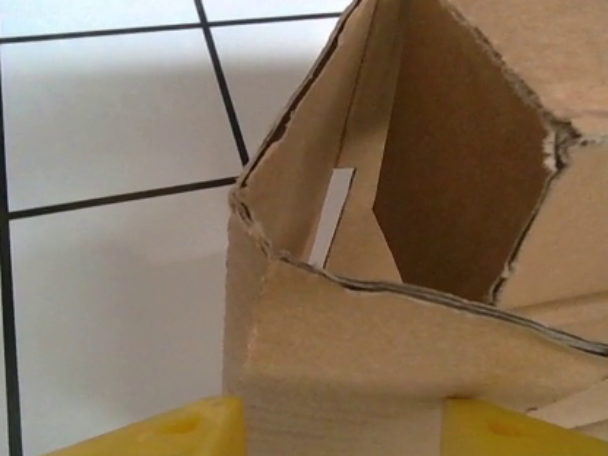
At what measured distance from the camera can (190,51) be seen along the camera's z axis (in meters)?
0.292

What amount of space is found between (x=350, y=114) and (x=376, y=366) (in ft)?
0.157

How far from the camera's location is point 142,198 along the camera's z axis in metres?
0.245

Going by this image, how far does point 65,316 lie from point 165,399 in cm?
4.9

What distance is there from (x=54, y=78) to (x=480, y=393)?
0.823 feet

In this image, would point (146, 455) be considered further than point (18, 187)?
No

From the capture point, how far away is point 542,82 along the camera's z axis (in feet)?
0.227

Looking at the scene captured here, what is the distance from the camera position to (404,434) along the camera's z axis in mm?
108

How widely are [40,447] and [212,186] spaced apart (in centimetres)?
11.7

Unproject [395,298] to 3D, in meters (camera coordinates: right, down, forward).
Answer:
(0.011, 0.008, 0.067)

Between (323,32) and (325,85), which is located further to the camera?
(323,32)

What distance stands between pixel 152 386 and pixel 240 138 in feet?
0.385

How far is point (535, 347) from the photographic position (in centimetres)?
7.4

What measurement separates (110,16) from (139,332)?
0.562ft

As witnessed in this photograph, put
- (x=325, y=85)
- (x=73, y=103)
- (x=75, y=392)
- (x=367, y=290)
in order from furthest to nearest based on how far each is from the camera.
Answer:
(x=73, y=103) → (x=75, y=392) → (x=325, y=85) → (x=367, y=290)

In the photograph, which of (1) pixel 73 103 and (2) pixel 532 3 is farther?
(1) pixel 73 103

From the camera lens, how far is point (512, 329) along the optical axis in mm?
70

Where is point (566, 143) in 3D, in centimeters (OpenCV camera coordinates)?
(3.0, -1.0, 6.4)

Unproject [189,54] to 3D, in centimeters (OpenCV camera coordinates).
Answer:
(-5.7, -8.7, 29.0)

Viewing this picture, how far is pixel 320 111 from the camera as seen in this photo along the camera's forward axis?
0.306 feet

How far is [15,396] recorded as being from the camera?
19.9cm

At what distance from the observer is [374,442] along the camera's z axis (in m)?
0.114

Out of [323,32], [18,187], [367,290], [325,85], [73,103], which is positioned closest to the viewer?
[367,290]
